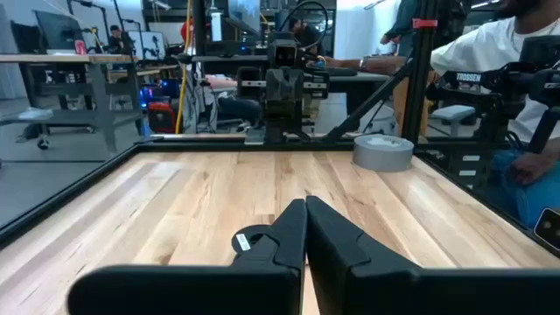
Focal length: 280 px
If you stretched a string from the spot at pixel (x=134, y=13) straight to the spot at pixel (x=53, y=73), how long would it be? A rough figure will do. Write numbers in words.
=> one hundred forty-five centimetres
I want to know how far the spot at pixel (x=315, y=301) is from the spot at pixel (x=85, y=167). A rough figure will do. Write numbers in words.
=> two hundred fifty-nine centimetres
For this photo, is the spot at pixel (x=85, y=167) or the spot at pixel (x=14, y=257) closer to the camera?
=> the spot at pixel (x=14, y=257)
